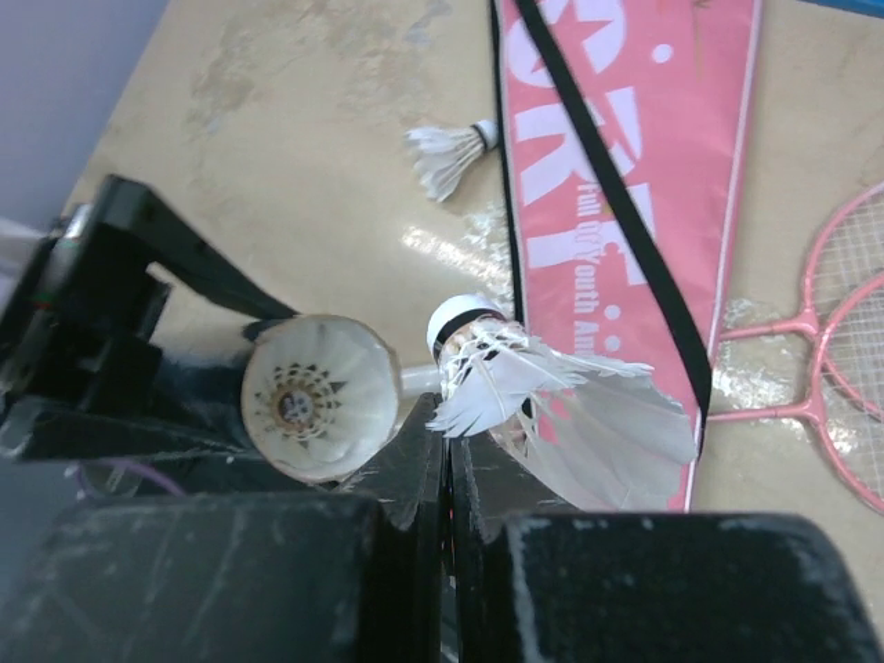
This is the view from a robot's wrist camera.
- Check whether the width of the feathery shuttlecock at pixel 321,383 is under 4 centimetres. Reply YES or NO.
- NO
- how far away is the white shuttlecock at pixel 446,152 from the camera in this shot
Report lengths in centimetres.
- 45.8 centimetres
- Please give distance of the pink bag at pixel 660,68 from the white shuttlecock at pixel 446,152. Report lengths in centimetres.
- 18.7 centimetres
